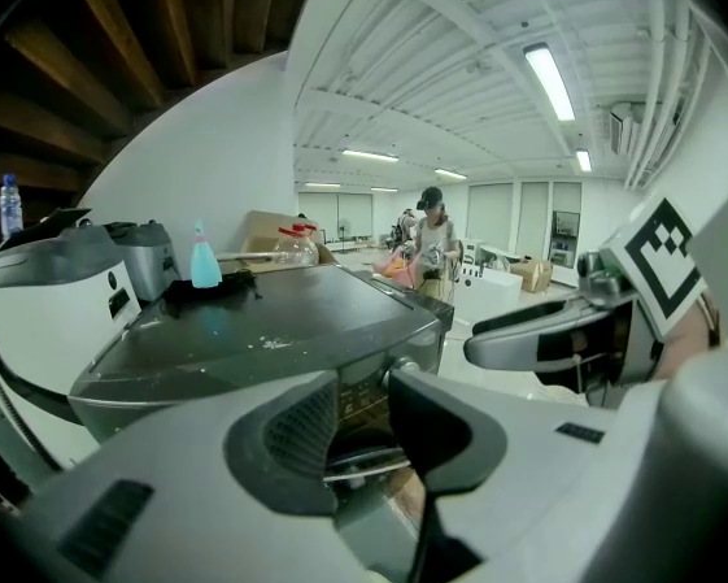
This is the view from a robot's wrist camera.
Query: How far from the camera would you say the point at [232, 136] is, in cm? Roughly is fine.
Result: 102
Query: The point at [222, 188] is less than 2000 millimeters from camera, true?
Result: yes
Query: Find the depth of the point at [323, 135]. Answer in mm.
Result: 2877
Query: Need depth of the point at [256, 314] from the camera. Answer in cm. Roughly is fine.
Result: 35
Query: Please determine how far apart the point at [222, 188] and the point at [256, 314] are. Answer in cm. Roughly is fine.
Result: 138
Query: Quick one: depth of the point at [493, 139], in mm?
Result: 2517
